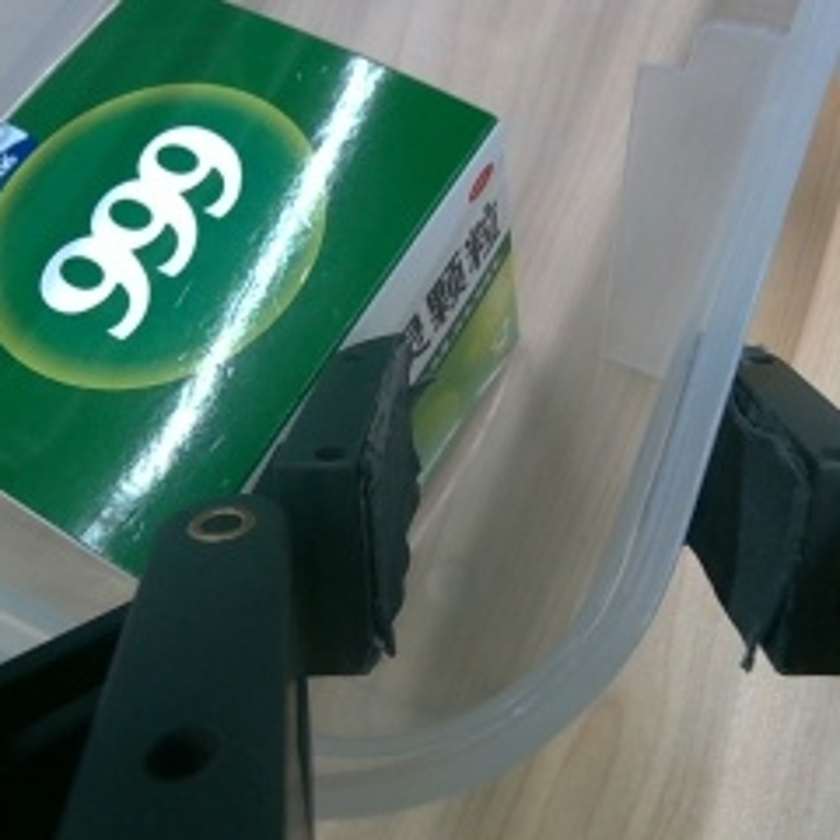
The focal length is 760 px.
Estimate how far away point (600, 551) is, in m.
0.17
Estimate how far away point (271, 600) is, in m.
0.06
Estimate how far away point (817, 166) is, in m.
0.20
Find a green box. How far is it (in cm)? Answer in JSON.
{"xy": [222, 211], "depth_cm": 11.4}
